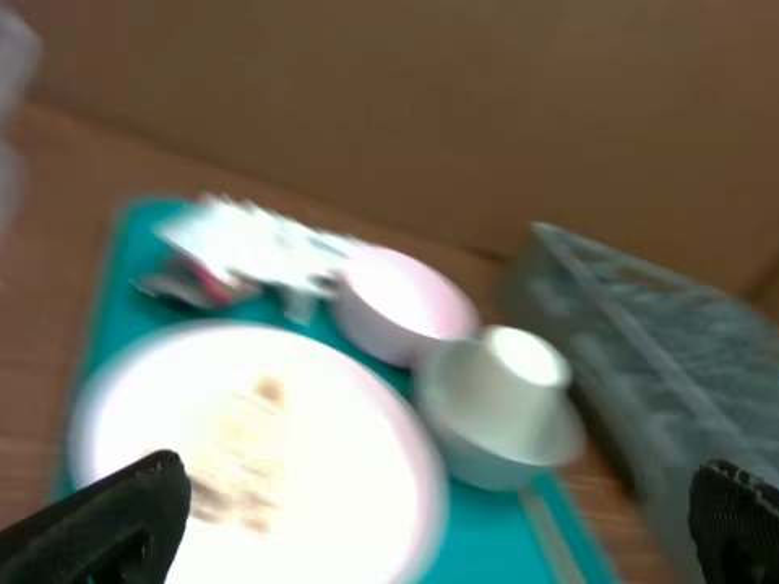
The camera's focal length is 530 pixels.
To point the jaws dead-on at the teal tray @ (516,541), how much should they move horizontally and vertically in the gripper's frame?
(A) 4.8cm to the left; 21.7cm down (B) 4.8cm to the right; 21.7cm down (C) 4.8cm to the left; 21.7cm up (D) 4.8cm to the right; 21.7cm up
B

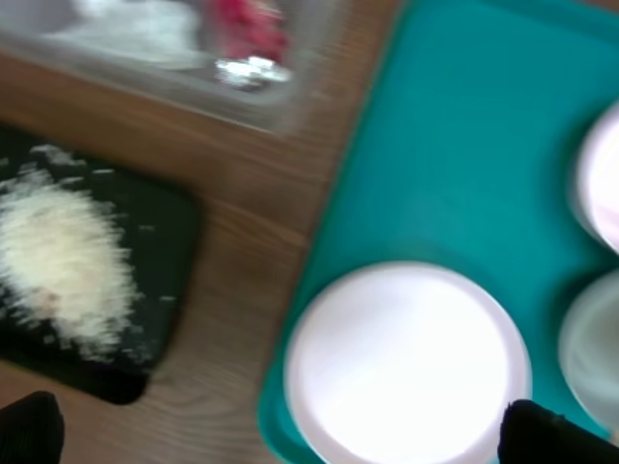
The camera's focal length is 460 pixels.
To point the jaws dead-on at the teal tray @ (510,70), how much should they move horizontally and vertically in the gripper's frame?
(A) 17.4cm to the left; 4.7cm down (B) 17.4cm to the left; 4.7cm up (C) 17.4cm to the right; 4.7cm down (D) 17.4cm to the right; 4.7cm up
D

